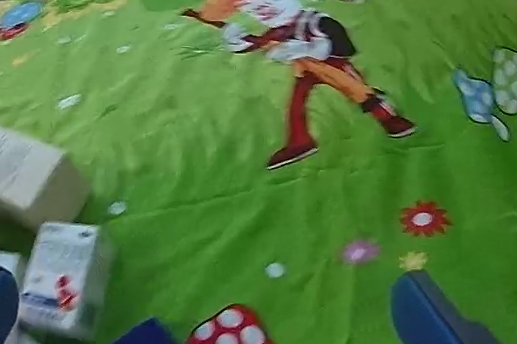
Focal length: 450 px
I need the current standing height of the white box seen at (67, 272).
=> 3.9 cm
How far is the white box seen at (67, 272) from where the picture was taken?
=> 25.4 cm
